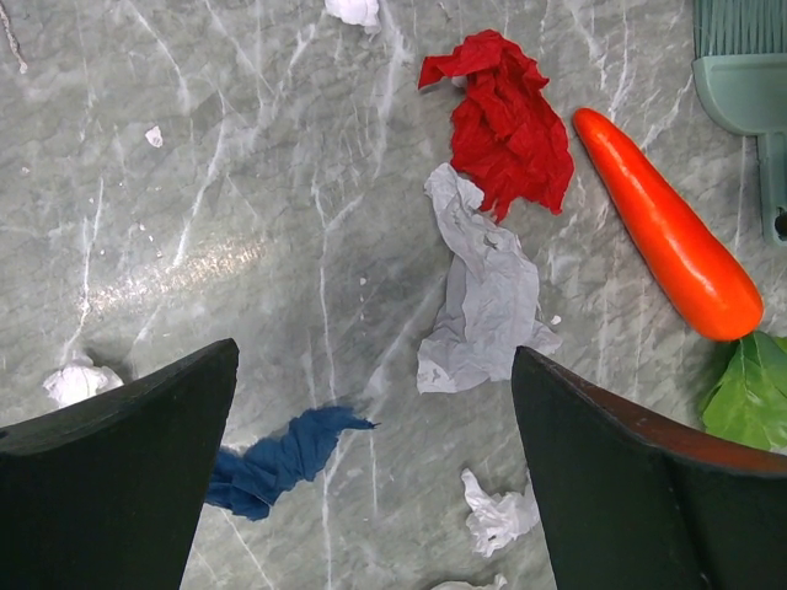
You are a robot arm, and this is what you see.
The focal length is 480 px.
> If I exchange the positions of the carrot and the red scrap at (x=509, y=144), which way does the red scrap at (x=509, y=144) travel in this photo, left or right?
right
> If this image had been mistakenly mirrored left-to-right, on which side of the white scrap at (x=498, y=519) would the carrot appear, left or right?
left
